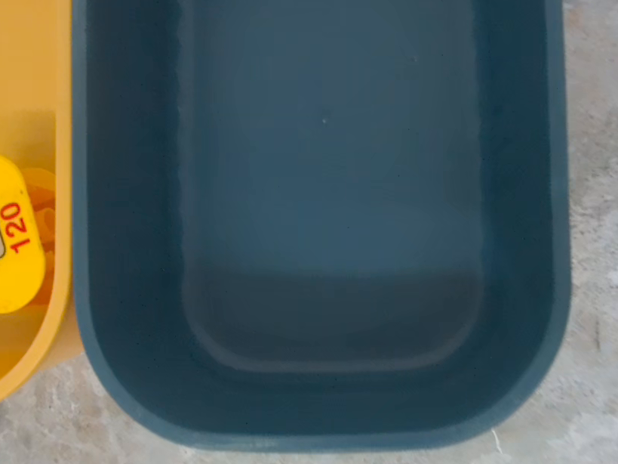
How far is the spot at pixel 253,310 to the spot at pixel 416,264 (inches)? A rough figure will do.
Answer: 3 inches
How far are the spot at pixel 317,344 and the spot at pixel 345,83 from each other (inches)? A rough figure will do.
Answer: 4 inches
Can you tell me whether the spot at pixel 285,317 or the spot at pixel 128,408 is closer to the camera?
Answer: the spot at pixel 128,408
How distant is the spot at pixel 285,317 from the spot at pixel 128,408 (inches)? A rough figure will do.
Answer: 3 inches
What distance is the spot at pixel 361,86 from the camera at (inches)? A rough figure will do.
Answer: 9 inches
So how far away from us is the spot at pixel 253,310 in this picture (inches)? A rough figure will do.
Answer: 9 inches
what depth is the spot at pixel 416,264 at
Answer in inches. A rough figure will do.
Answer: 9 inches
